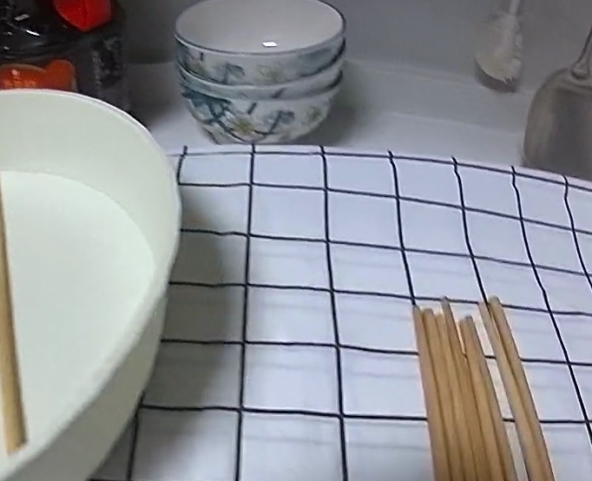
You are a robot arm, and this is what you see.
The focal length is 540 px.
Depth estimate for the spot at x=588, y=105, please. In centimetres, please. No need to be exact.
39 cm or so.
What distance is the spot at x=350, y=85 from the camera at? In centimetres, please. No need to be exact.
The depth is 47 cm.
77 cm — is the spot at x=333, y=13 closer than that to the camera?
Yes
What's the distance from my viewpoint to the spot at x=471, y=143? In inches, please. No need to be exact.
18 in or so.
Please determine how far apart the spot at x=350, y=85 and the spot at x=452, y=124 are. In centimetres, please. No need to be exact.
They're about 10 cm apart.
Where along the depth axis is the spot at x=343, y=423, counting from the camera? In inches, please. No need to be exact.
I'd say 9 in.
